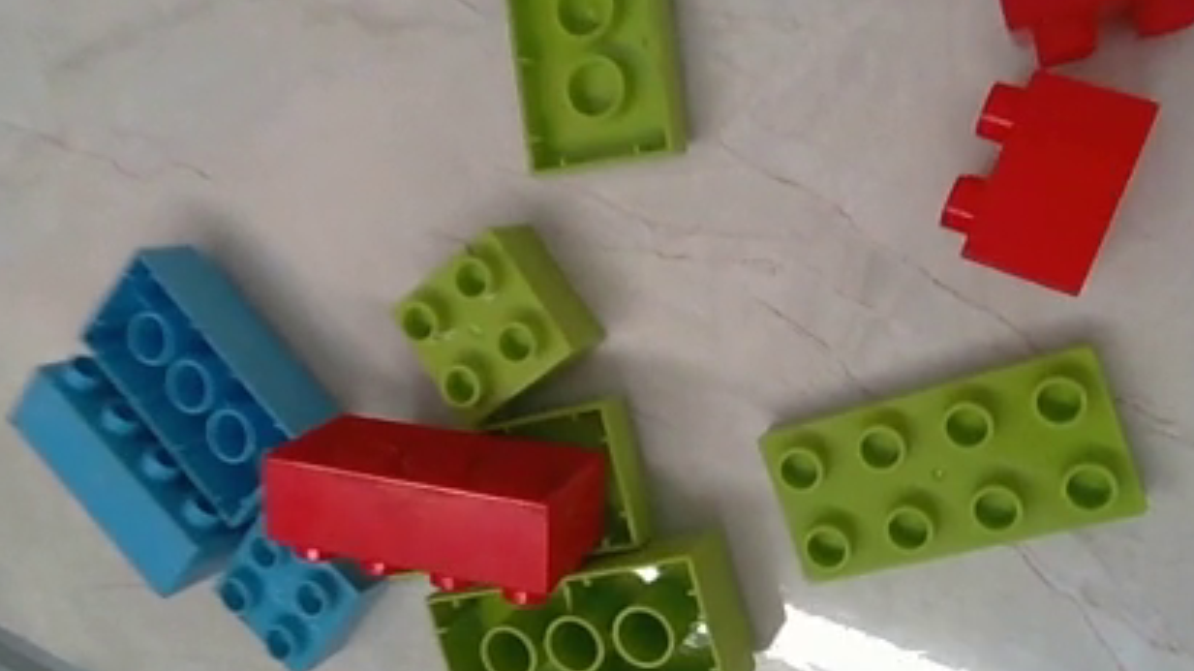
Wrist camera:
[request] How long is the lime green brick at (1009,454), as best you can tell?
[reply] 62 mm
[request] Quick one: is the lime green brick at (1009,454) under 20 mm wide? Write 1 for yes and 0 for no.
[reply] 0
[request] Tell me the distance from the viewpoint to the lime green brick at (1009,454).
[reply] 207 mm
